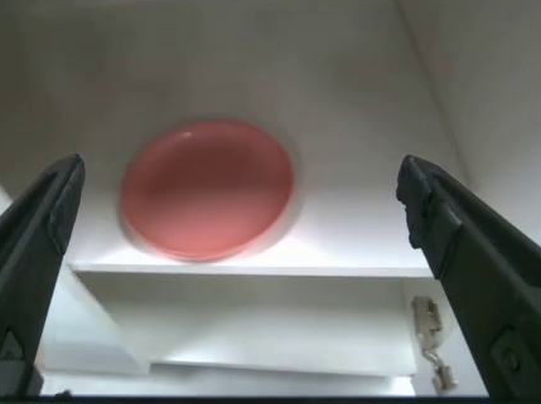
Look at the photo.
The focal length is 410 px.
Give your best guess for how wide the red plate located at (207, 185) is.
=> 15.7 centimetres
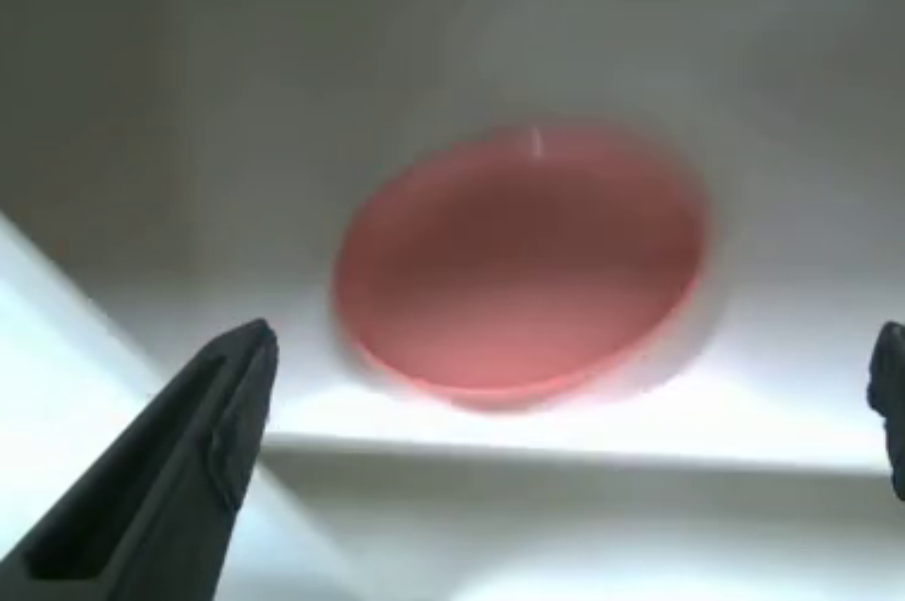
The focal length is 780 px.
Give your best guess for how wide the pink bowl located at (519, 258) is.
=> 16.4 centimetres
